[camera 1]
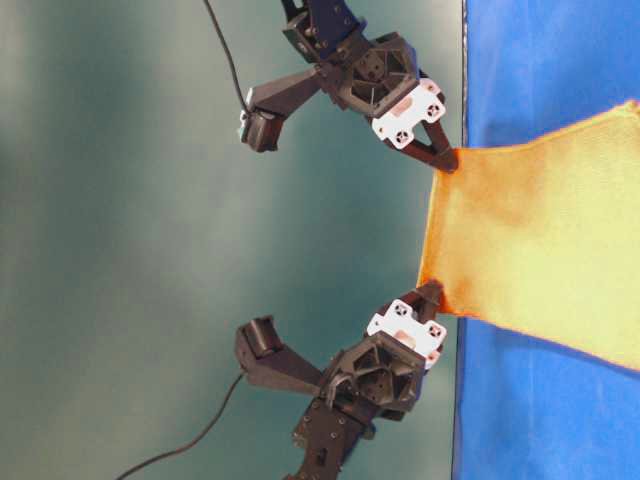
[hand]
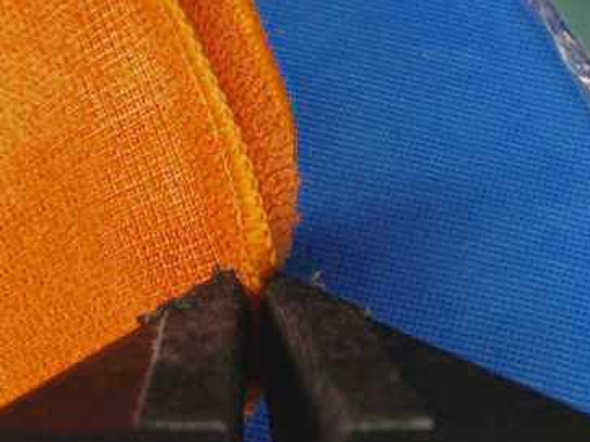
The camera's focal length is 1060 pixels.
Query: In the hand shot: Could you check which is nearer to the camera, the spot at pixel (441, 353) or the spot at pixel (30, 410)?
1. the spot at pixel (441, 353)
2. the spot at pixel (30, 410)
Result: 2.
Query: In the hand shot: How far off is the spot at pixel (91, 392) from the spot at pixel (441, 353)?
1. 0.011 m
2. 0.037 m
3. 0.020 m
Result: 2.
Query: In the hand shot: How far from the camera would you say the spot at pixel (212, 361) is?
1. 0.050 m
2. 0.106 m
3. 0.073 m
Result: 2.
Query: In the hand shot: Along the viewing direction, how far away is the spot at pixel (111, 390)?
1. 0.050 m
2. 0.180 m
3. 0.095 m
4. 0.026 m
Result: 3.
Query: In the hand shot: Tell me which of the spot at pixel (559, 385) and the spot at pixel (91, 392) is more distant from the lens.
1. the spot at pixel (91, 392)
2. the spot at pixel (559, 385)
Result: 2.
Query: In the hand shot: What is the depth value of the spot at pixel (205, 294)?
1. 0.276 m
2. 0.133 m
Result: 2.
